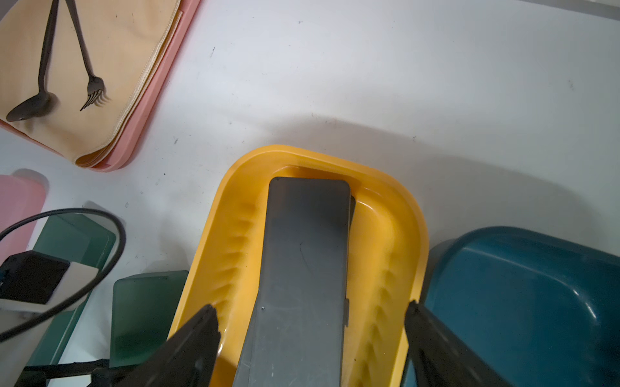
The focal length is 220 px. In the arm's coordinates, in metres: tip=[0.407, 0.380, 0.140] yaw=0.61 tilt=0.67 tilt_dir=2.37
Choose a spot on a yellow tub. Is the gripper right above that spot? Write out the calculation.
Yellow tub: pixel (388, 239)
Spot straight below the gripper: (323, 284)
Offset right in the image ≈ 0.056 m
Offset up in the image ≈ 0.030 m
Image right, in the arm's axes = (cos(yaw), sin(yaw)) = (cos(0.61), sin(0.61)) = (0.820, 0.573)
Image up, in the arm's axes = (-sin(yaw), cos(yaw)) = (-0.573, 0.820)
Move = offset right · image right + offset up · image up = 0.056 · (0.820, 0.573) + 0.030 · (-0.573, 0.820) = (0.029, 0.057) m
Goal = tip + move = (0.407, 0.380) + (0.029, 0.057) = (0.436, 0.437) m
Distance to move = √(0.029² + 0.057²) = 0.064 m
Lined up (within 0.02 m)? 0.064 ≥ 0.02, so no
